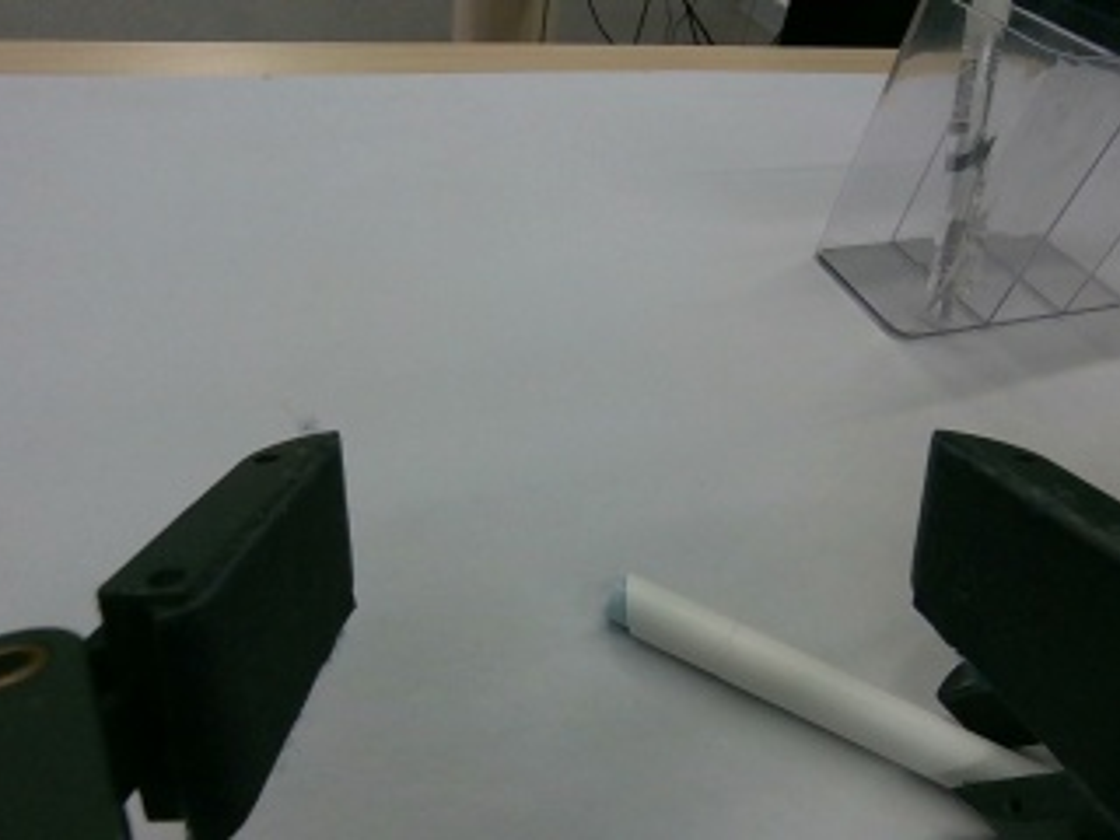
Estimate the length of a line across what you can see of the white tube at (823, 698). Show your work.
True size ≈ 1.3 cm
Opposite edges: (812, 724), (837, 670)
Apparent size = sqrt((837 - 812)^2 + (724 - 670)^2) = 60 px
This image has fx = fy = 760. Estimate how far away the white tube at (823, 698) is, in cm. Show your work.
Distance = focal length * true size / apparent size = 760 * 1.3 / 60 = 16.5 cm
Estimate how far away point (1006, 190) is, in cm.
23.6
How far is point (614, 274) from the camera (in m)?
0.28
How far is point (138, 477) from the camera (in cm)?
18.5
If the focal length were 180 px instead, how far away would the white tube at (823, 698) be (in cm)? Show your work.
Distance = focal length * true size / apparent size = 180 * 1.3 / 60 = 3.9 cm
